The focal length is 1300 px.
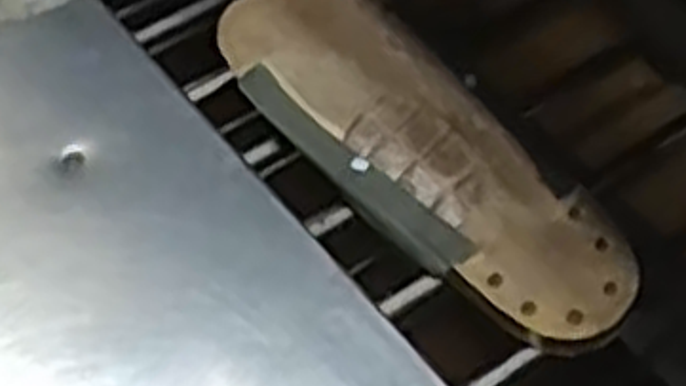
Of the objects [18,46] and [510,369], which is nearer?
[510,369]

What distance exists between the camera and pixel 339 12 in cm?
68.8

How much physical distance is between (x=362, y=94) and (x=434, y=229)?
0.09 metres

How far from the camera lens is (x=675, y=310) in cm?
90.3

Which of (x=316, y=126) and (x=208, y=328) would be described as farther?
(x=316, y=126)

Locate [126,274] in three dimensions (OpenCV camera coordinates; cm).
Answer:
(-10.0, 3.8, 61.4)

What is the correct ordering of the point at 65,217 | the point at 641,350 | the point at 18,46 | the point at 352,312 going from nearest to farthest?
the point at 352,312
the point at 65,217
the point at 18,46
the point at 641,350

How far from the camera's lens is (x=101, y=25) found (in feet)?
2.44

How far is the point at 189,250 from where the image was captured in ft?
2.03

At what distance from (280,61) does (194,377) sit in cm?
18.8

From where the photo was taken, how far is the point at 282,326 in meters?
0.58

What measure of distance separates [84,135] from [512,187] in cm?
22.3

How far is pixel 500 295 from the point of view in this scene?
23.73 inches

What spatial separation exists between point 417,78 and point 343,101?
0.04 metres

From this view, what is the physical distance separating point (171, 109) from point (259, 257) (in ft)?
0.38

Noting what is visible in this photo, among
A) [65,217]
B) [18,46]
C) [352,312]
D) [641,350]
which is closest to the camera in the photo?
[352,312]

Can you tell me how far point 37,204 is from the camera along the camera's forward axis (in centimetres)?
65.1

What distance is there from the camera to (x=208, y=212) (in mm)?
636

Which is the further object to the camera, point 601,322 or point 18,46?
point 18,46

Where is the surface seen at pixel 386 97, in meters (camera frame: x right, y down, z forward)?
(0.023, -0.049, 0.669)

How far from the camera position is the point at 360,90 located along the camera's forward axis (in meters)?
0.67

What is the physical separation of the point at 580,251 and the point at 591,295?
0.02 metres

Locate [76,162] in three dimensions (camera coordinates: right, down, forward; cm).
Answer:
(-13.4, -1.5, 66.8)
